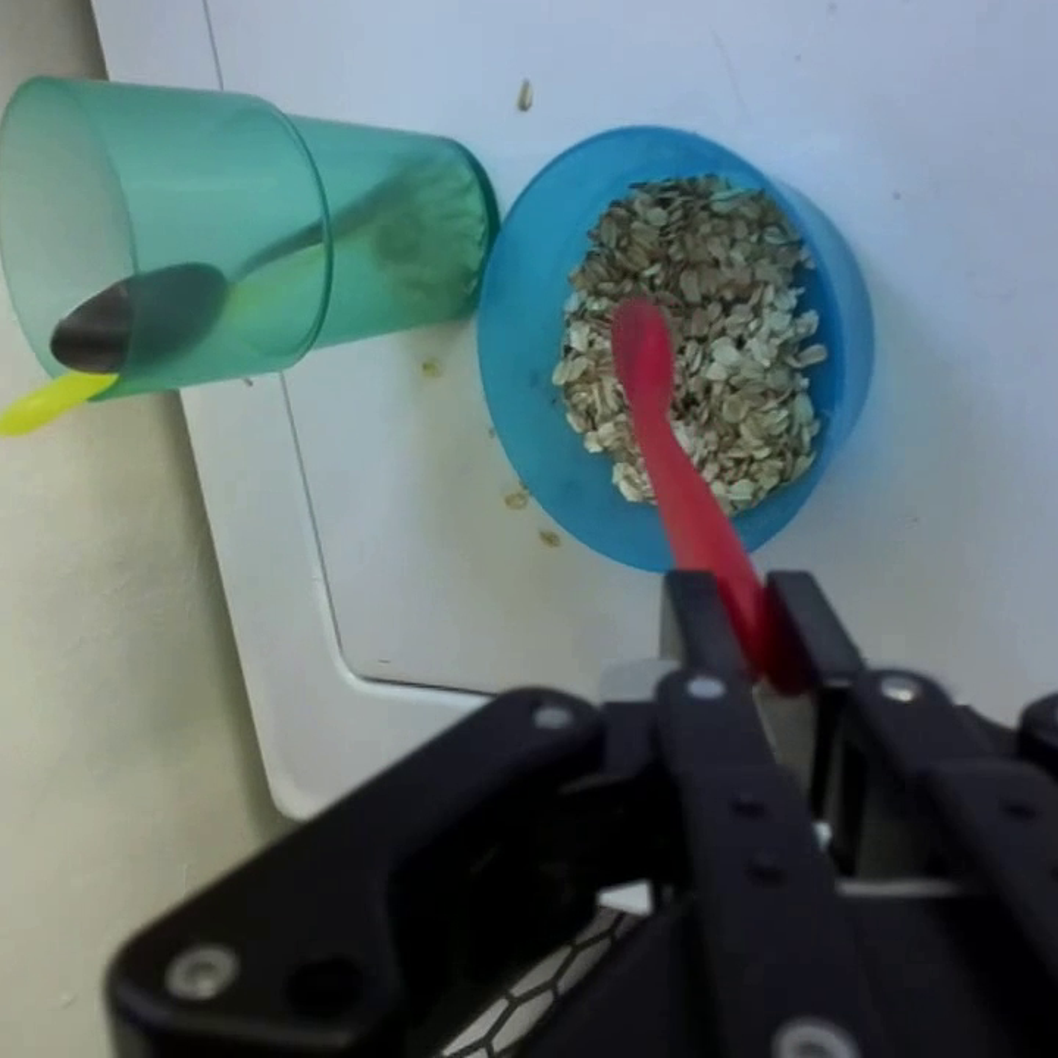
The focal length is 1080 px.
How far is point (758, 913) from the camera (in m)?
0.083
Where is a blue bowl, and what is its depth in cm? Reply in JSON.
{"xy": [617, 159], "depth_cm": 30.1}
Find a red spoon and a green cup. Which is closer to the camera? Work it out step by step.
Red spoon: at (701, 538), depth: about 17.9 cm
Green cup: at (153, 178), depth: about 27.1 cm
Compare the depths: 17.9 < 27.1
Closer: red spoon
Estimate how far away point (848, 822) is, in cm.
13.1
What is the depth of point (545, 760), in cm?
11.3
